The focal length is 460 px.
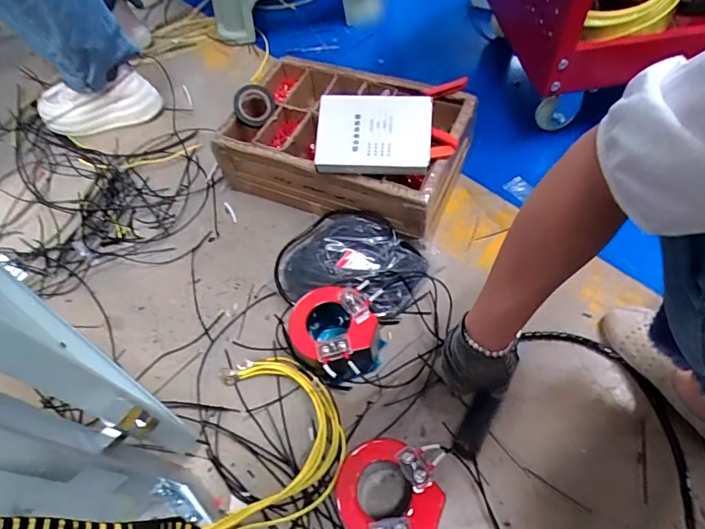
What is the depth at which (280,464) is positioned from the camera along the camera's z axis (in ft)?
1.973

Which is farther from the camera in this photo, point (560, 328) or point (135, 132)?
point (135, 132)

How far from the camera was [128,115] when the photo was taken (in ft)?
3.056

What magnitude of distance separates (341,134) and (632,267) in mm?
462

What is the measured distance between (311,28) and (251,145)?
429mm

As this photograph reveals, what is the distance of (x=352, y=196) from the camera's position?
2.373 feet

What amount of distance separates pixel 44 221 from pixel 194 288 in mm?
334

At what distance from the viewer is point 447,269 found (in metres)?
0.729

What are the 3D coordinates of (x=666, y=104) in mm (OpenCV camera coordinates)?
(191, -98, 278)

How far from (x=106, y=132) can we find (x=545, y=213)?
35.31 inches

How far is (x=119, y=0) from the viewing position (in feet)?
2.939

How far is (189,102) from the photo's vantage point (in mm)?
982

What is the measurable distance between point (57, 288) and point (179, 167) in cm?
30.0

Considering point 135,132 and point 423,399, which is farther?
point 135,132

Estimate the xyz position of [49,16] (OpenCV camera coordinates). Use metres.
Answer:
(-0.472, -0.385, 0.711)

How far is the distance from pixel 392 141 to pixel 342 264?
20.0 cm

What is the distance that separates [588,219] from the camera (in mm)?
383

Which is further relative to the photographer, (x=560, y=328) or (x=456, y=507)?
(x=560, y=328)

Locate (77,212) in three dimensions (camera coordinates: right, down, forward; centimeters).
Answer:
(-49.4, -9.3, 82.2)

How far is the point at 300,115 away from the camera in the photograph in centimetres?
83.2

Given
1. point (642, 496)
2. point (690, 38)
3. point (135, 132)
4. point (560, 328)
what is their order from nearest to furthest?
point (642, 496)
point (560, 328)
point (690, 38)
point (135, 132)

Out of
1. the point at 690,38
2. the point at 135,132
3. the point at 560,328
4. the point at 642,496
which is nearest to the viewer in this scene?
the point at 642,496

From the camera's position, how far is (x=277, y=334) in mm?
700
